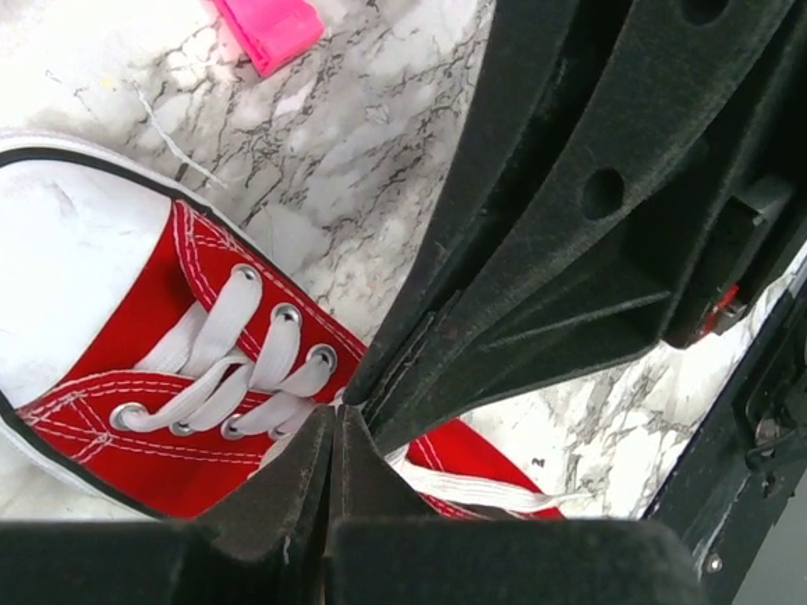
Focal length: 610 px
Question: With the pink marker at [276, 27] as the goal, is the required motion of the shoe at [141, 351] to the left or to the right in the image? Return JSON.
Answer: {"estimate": "right"}

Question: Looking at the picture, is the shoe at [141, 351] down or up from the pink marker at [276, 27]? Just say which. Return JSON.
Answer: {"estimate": "down"}

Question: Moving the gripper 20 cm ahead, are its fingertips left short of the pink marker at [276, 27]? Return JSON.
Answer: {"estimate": false}

